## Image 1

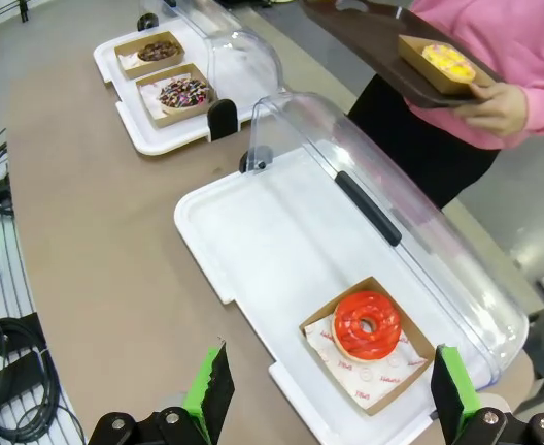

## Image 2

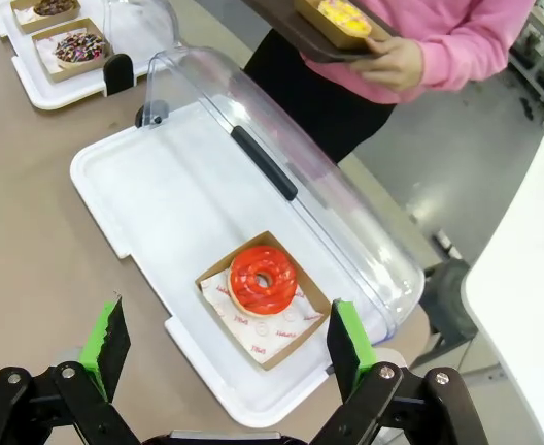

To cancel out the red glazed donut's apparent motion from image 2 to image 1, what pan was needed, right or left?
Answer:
right
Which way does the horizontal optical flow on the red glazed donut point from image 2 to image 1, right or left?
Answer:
right
